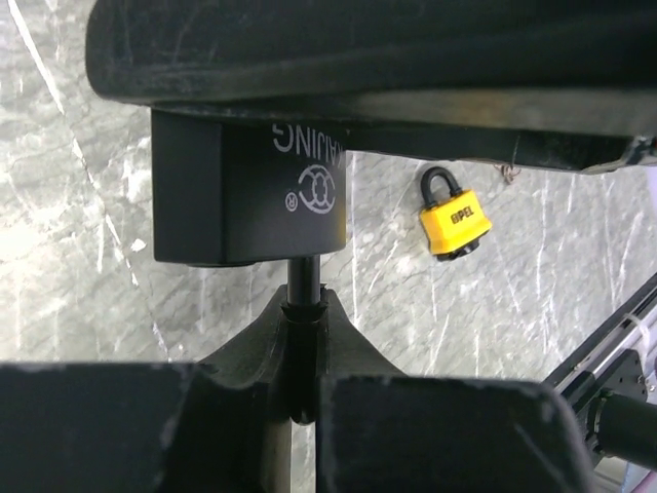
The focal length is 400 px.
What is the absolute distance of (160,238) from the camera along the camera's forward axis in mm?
79

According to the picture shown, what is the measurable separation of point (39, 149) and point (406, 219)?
0.23 meters

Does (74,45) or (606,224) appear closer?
(74,45)

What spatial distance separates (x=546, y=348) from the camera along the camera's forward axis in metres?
0.40

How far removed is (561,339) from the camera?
16.12 inches

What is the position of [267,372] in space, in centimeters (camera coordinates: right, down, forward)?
(-1.1, 2.3, 7.5)

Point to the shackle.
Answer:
[300, 272]

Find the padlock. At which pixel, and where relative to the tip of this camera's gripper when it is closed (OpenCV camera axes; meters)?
(452,222), offset (0.099, -0.038, 0.150)

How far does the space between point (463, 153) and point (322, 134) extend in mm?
37

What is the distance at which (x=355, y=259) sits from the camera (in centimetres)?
28.6

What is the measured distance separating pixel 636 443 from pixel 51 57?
1.806ft

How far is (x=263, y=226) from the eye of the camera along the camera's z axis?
8.3cm

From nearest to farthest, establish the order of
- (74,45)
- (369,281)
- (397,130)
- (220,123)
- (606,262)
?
(220,123), (397,130), (74,45), (369,281), (606,262)

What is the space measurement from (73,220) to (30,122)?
5.0cm

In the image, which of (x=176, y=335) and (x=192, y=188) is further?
(x=176, y=335)

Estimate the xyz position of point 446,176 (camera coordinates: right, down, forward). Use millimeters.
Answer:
(93, -57, 313)

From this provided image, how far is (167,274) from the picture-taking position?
0.733 ft

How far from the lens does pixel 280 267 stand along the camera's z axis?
257 mm

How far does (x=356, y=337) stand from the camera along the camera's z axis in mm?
97
